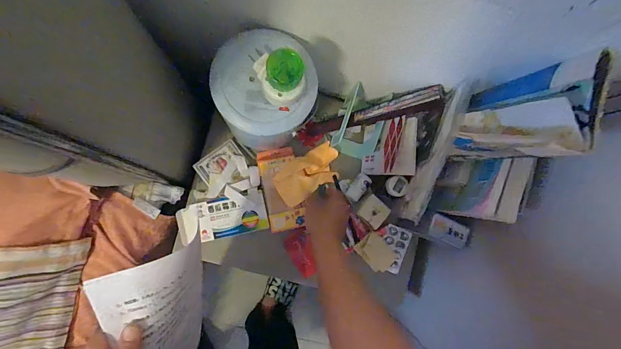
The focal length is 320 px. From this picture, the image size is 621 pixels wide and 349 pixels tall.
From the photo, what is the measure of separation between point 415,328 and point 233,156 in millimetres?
503

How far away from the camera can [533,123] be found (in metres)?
0.375

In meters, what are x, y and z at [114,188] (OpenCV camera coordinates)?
(-0.315, 0.023, 0.519)

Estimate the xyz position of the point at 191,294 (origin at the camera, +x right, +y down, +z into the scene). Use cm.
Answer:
(-13.8, 14.0, 37.5)

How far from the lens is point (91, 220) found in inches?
20.15

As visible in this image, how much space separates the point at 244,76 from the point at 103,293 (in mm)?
303

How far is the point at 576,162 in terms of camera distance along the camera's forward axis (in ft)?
1.409

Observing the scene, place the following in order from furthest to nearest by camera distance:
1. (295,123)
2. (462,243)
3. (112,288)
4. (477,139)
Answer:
1. (462,243)
2. (295,123)
3. (477,139)
4. (112,288)

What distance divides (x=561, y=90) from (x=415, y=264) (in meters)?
0.457

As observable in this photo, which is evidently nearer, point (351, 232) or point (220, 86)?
point (220, 86)

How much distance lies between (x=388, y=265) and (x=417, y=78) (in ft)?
1.227

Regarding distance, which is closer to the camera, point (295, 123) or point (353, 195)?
point (295, 123)

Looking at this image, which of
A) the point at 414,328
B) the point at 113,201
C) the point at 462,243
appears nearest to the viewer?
the point at 113,201

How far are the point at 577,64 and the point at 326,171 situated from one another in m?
0.420

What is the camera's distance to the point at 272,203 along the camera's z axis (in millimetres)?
632

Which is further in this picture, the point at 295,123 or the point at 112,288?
the point at 295,123

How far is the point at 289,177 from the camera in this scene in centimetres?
64.1

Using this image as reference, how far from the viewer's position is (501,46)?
1.637 ft

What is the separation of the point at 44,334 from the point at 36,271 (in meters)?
0.110

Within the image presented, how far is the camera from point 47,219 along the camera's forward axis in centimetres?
45.7

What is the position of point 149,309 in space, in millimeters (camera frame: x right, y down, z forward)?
(-158, 133, 317)

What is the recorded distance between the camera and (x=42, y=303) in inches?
19.22

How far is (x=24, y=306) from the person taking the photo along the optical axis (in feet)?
1.550
